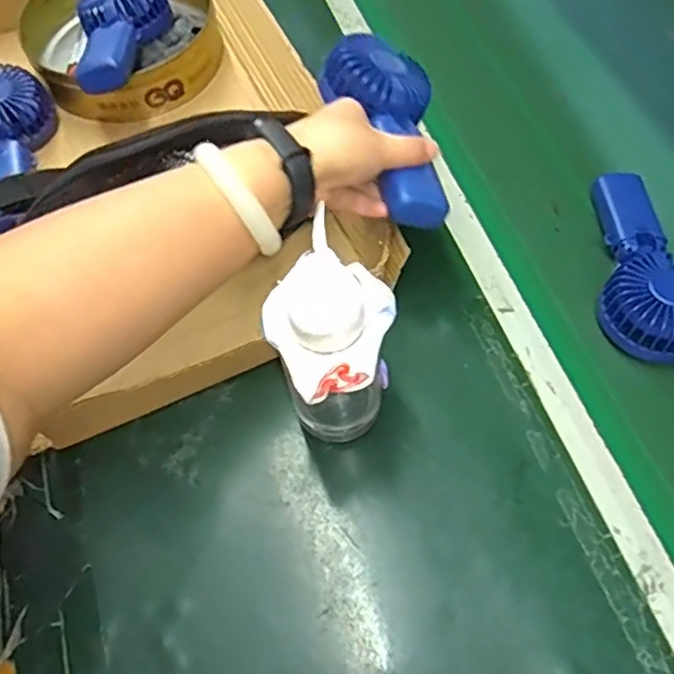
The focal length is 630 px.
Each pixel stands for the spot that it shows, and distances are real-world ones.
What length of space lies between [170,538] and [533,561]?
0.249 m

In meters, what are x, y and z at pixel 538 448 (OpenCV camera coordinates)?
(0.147, 0.081, 0.446)

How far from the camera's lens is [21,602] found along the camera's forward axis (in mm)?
419

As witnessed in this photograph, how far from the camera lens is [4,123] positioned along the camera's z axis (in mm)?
592

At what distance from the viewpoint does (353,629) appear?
39.8 cm

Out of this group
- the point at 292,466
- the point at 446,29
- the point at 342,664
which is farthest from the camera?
the point at 446,29

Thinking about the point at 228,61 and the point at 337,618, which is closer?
the point at 337,618

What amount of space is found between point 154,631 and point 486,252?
1.276 ft

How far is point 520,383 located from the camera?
47.5 cm

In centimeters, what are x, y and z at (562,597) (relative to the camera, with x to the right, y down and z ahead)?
(14.8, 17.1, 39.9)

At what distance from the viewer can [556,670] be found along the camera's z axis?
37.8cm

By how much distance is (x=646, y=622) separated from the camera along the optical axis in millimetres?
387

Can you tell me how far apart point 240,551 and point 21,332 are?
210mm

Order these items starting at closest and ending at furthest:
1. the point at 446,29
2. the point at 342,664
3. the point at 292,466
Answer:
the point at 342,664 → the point at 292,466 → the point at 446,29

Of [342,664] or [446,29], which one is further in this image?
[446,29]

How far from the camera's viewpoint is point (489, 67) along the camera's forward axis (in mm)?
817

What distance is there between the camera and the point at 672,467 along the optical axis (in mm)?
468

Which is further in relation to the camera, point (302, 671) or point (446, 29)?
point (446, 29)

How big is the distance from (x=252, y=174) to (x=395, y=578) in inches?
10.82

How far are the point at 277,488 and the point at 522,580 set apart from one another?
0.585 ft

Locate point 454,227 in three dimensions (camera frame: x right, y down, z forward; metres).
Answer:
(0.103, -0.095, 0.546)

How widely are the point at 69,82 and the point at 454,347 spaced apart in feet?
1.454

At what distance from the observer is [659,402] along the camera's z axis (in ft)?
1.668
